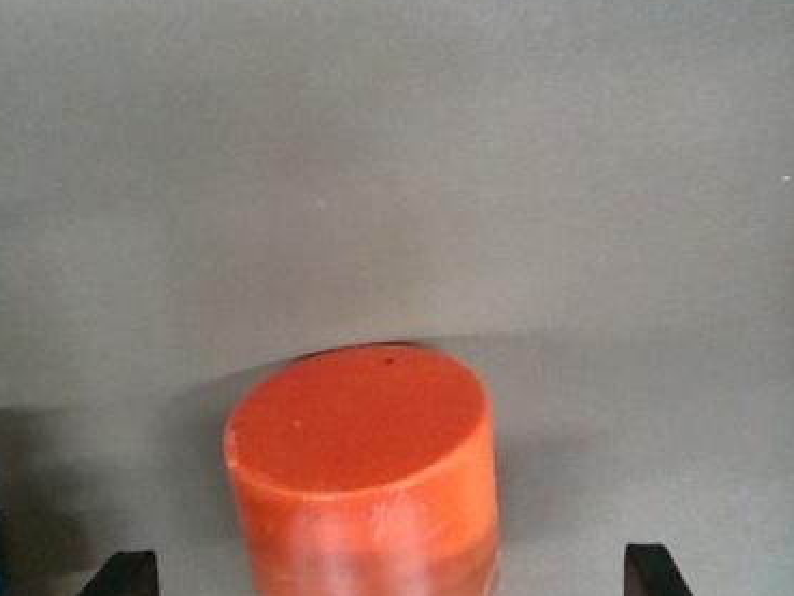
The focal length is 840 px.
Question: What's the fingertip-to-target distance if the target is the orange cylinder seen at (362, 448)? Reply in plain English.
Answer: Right now, the orange cylinder seen at (362, 448) is 4.1 cm from the gripper tips.

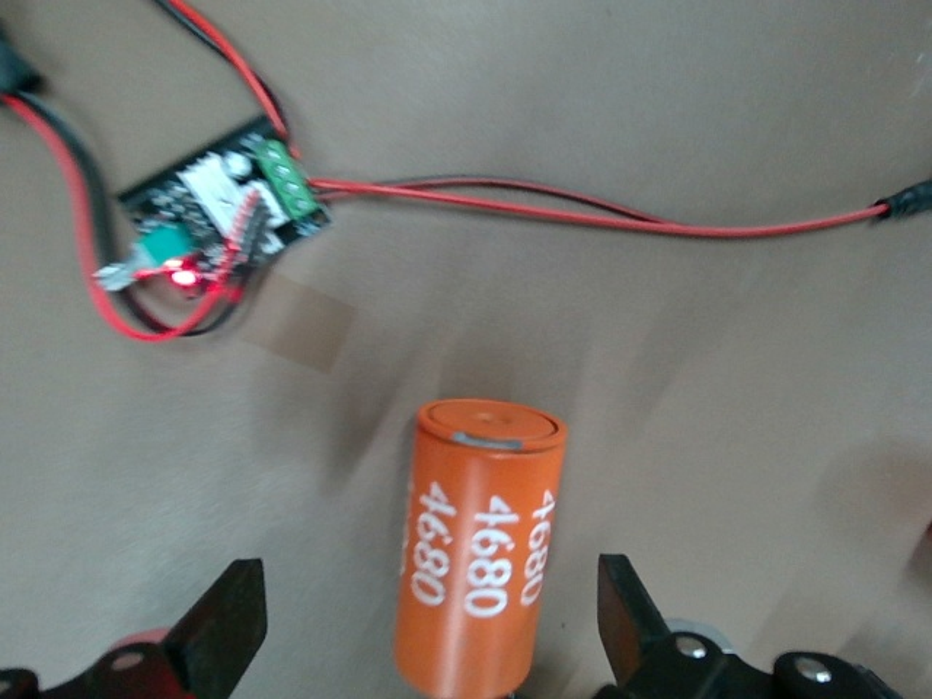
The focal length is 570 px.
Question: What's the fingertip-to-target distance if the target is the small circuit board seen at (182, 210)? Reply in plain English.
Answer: Right now, the small circuit board seen at (182, 210) is 12.6 cm from the gripper tips.

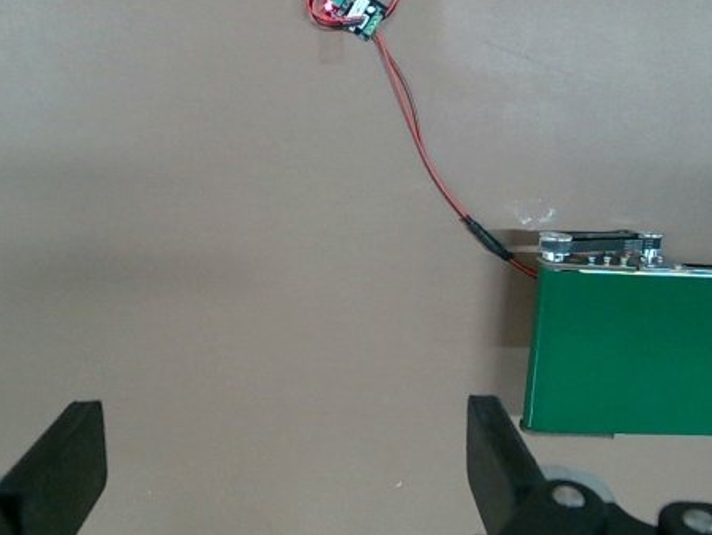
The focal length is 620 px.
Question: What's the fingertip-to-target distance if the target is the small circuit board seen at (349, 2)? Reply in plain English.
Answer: Right now, the small circuit board seen at (349, 2) is 43.5 cm from the gripper tips.

